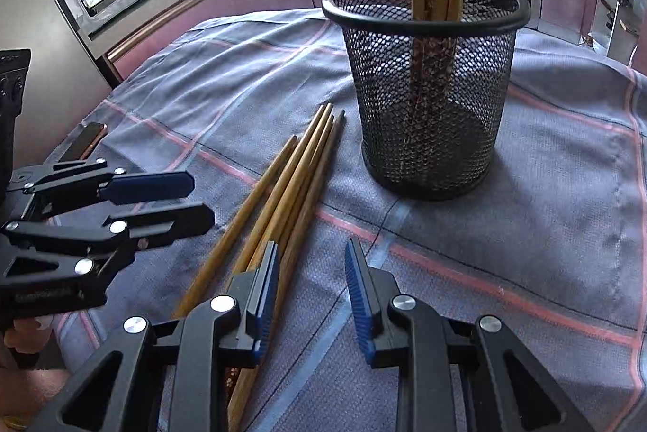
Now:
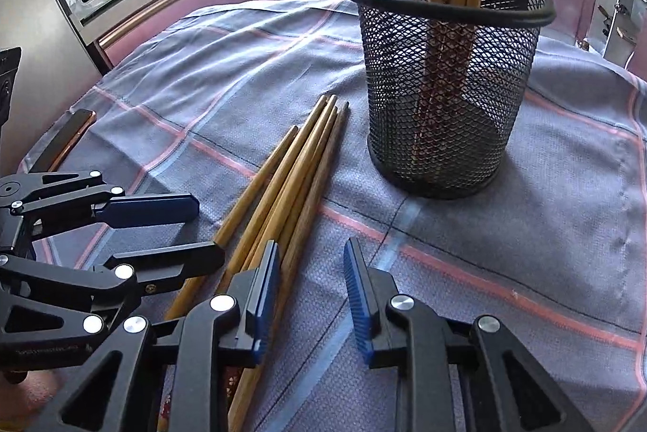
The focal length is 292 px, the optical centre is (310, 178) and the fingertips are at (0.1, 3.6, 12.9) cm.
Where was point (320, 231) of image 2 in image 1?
[316, 232]
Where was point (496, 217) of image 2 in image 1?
[485, 217]
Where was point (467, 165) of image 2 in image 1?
[454, 167]
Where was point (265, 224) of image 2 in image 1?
[267, 228]
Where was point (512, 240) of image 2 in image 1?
[501, 239]
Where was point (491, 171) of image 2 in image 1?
[479, 173]
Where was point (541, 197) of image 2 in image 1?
[531, 196]
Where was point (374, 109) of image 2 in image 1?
[364, 118]
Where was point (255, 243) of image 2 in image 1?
[257, 247]
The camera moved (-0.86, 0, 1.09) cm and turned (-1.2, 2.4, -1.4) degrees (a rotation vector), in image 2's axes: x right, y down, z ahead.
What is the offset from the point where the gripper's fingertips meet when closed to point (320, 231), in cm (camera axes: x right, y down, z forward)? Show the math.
Same point in image 1: (316, 232)
Lens distortion: small
Corrected for the turn = (316, 232) rotated by (1.2, -2.4, 1.4) degrees = (303, 226)
Parallax in x = 303 − 320 = -17 px
Pixels from centre = 303 − 310 = -7 px
Depth = (focal length × move right − pixels from centre × move ahead) / parallax = (292 × (-0.86) − (-7) × 1.09) / (-17) = (-251.12 − (-7.63)) / (-17) = -243.49 / (-17) = 14.3 cm
Right of the camera = (x − centre x) × depth / focal length = (320 − 310) × 14.3 / 292 = 0.5 cm
Down from the camera = (y − centre y) × depth / focal length = (231 − 178) × 14.3 / 292 = 2.6 cm
Offset = (right, down, depth) − fingertips = (0.5, 2.6, 14.3) − (0.1, 3.6, 12.9) = (0.4, -1.0, 1.4) cm
Between the fingers? no
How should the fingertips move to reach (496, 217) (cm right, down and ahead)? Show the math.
Same point in image 1: (485, 217)
Lens distortion: too large to triangulate
Estimated depth ≈ 12.0 cm
Right of the camera ≈ 9.1 cm
Down from the camera ≈ 1.9 cm
Offset = (right, down, depth) − fingertips = (9.1, 1.9, 12.0) − (0.1, 3.6, 12.9) = (9.0, -1.7, -0.9) cm
Between the fingers? no
